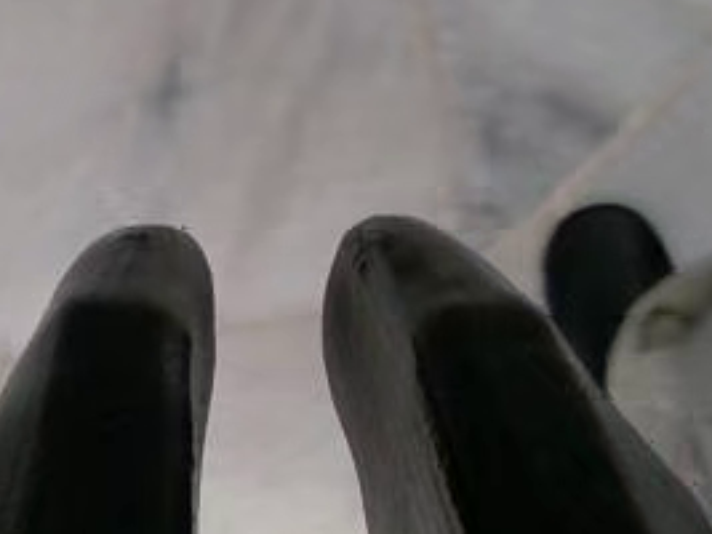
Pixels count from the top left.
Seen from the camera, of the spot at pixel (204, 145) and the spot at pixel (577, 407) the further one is the spot at pixel (204, 145).
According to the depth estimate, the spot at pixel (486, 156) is 66.9cm from the camera.
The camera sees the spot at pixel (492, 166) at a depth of 66.8cm.
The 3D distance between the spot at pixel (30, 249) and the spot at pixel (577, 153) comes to 35.7cm.
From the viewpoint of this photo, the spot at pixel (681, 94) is 65.1cm away.
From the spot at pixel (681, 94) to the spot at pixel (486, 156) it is 11.4cm.
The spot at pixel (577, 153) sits 66.0cm from the camera.
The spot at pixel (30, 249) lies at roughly 71.7cm from the camera.
